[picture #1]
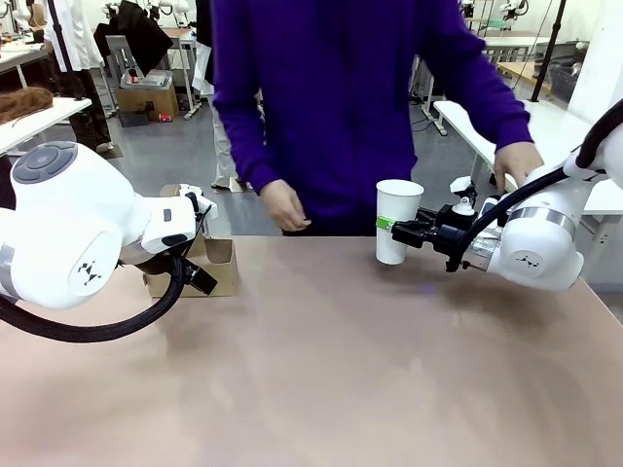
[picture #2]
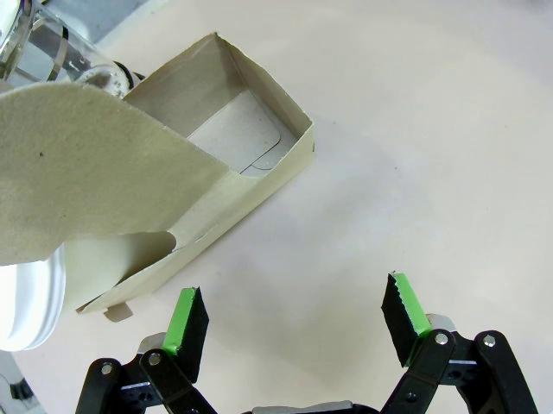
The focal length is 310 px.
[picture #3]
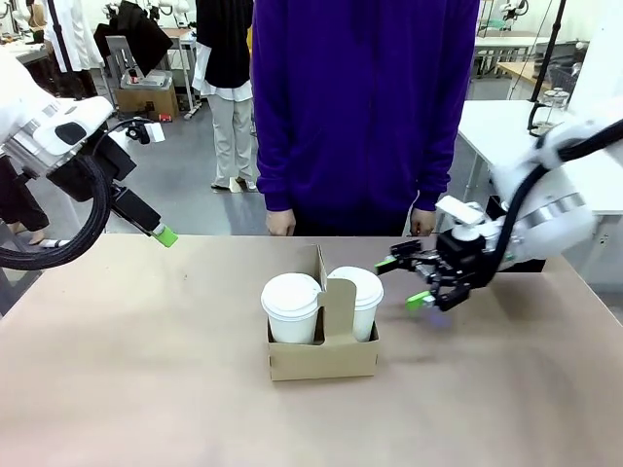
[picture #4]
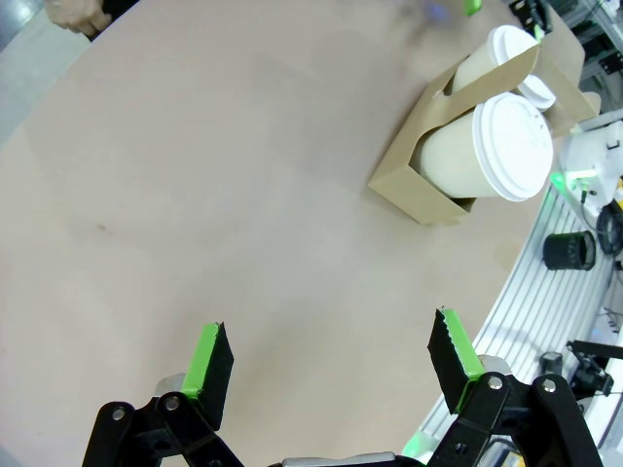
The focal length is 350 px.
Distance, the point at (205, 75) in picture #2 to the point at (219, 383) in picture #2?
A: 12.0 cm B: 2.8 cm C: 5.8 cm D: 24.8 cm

D

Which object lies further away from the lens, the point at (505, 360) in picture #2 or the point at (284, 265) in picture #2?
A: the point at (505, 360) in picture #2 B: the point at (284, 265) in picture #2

B

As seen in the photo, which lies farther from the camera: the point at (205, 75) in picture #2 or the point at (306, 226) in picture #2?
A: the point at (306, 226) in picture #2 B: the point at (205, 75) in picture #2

A

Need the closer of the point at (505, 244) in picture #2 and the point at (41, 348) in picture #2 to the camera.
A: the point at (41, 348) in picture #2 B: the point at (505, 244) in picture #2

B

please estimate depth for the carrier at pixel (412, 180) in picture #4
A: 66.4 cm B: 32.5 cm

B

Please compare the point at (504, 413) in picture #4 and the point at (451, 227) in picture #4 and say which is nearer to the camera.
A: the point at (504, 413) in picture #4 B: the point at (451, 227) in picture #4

A

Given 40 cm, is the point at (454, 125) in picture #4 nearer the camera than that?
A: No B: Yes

B

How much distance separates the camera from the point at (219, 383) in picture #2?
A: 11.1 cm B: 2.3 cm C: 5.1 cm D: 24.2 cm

D

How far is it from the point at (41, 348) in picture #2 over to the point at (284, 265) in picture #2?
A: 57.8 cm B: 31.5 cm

B

